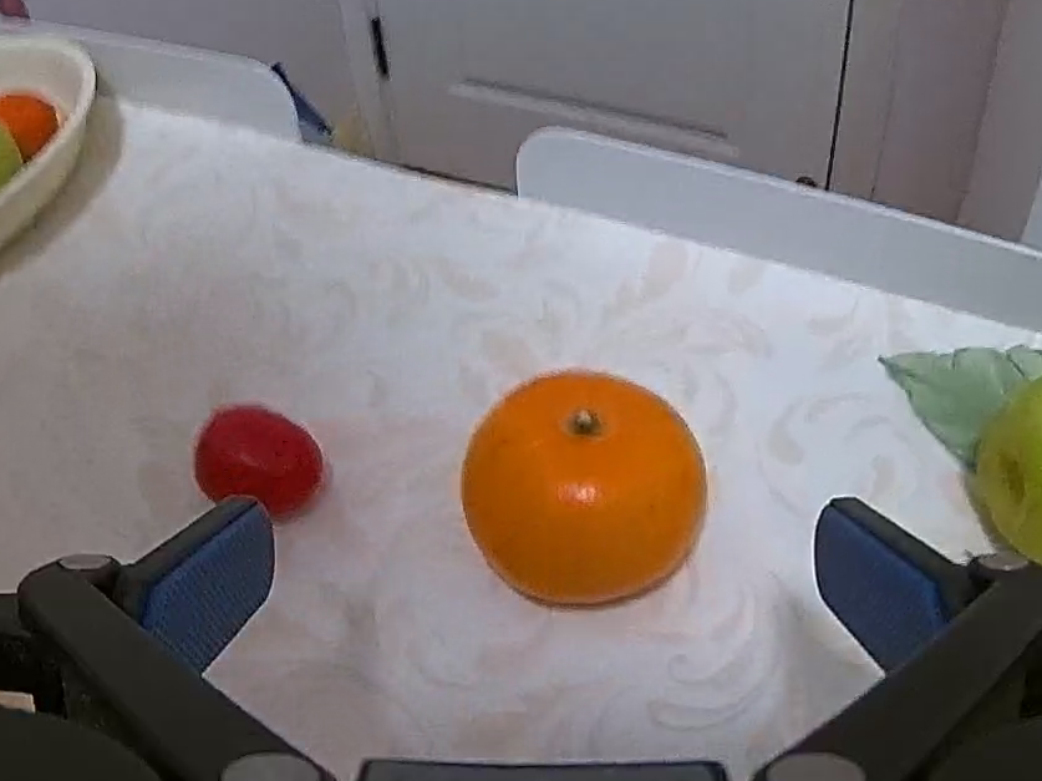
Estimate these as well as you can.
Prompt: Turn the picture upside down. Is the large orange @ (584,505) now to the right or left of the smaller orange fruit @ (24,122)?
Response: left

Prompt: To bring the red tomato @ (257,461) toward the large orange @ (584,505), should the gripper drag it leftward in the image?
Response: no

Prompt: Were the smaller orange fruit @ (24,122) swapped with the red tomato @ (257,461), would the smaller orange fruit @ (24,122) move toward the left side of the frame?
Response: no

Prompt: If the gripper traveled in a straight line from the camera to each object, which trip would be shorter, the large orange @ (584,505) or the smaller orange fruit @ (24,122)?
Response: the large orange

